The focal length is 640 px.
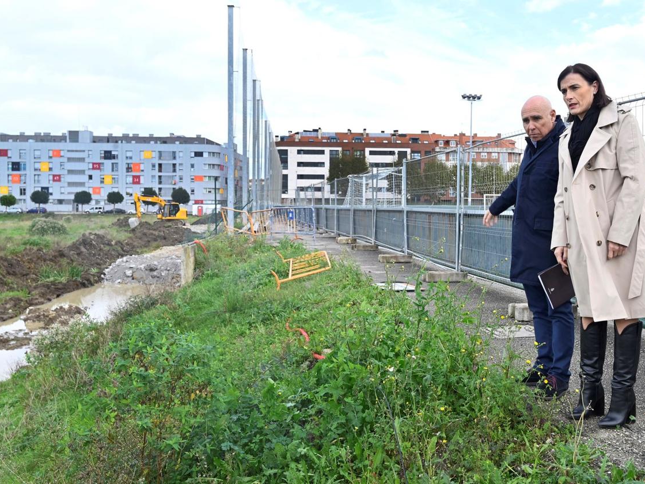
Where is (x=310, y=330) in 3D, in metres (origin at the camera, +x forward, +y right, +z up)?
(6.79, -0.13, -0.94)

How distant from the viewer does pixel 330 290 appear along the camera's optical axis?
8.59m

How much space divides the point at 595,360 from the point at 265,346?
12.9 feet

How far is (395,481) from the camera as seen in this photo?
10.3 feet

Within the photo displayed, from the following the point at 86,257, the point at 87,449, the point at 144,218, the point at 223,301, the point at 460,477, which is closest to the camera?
the point at 460,477

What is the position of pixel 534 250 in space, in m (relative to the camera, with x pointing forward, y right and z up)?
(4.08, 1.36, -0.06)

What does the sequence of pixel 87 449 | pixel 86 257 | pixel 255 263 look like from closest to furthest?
pixel 87 449 → pixel 255 263 → pixel 86 257

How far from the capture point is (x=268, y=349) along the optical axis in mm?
6499

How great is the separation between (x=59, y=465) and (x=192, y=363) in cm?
119

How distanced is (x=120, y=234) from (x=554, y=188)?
38.6 meters

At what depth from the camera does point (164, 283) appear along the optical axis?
16.3 meters

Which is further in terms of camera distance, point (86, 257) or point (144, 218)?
point (144, 218)

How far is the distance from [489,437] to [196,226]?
38505mm

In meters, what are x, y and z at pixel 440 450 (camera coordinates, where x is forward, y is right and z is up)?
(3.45, 0.64, -1.13)

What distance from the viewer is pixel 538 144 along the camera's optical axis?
13.7 ft

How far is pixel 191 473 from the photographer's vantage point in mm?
3777

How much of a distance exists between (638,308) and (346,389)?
174 centimetres

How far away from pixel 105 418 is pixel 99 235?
30.7m

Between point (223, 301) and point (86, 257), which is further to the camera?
point (86, 257)

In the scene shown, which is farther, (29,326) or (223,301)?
(29,326)

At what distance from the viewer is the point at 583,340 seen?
3585 mm

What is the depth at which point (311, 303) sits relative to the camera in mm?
8196

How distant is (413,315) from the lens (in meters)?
4.86
